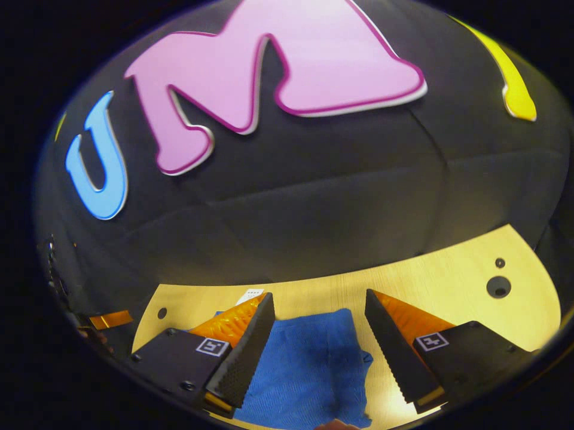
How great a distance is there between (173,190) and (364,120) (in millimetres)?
291

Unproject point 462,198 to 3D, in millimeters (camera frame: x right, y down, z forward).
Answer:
(270, -33, 203)

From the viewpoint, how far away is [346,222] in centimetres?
26.8

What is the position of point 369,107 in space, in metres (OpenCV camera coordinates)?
(0.079, -0.126, 0.154)

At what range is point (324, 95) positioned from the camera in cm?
15.5

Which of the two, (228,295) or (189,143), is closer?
(189,143)

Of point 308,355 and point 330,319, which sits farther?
point 330,319

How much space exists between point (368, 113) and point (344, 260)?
10.98 inches

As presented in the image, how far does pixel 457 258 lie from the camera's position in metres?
0.253

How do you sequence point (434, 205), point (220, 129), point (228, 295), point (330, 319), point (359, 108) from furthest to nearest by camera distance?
point (228, 295) > point (330, 319) > point (434, 205) > point (220, 129) > point (359, 108)

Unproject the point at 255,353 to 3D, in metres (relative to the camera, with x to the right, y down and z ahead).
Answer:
(-0.022, 0.088, 0.081)

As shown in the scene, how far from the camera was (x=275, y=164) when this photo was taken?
0.221 m

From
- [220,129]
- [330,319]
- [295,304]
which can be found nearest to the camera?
[220,129]

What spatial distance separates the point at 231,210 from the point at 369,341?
316 millimetres

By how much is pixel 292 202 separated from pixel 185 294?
509mm

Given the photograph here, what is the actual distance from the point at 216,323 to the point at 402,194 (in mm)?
258

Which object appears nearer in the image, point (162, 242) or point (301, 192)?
point (301, 192)

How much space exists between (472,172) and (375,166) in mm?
160

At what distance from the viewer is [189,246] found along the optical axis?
364 millimetres

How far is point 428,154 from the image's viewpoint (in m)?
0.174

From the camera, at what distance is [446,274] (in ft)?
0.790

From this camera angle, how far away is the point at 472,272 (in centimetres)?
20.9

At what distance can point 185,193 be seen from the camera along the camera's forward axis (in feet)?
0.888
